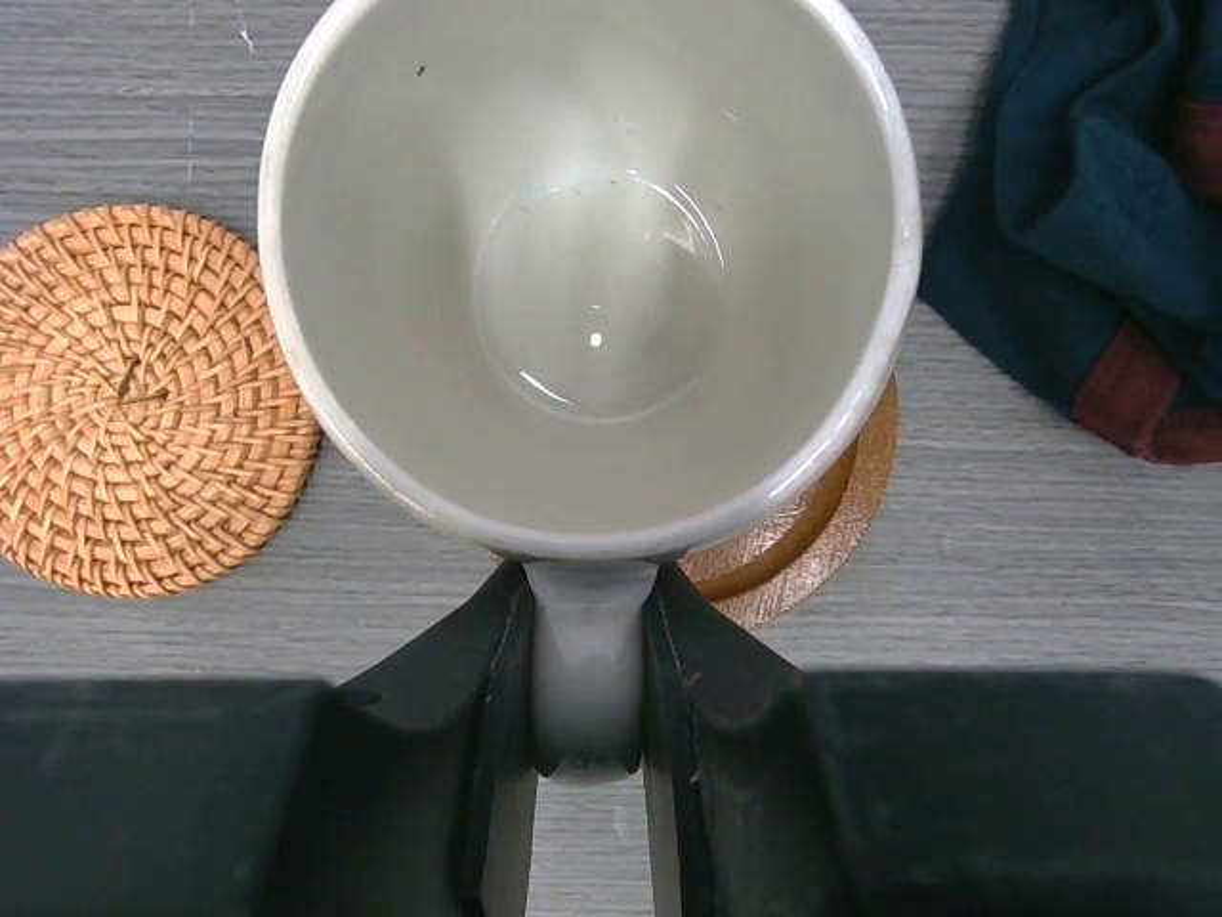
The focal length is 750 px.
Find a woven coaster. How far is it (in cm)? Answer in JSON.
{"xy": [159, 430], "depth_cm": 18.6}
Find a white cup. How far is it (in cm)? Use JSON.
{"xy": [592, 247], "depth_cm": 14.6}
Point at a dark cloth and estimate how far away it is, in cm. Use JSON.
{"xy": [1075, 249], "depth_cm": 14.8}
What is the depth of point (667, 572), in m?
0.121
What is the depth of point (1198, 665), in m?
0.192
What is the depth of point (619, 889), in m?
0.193
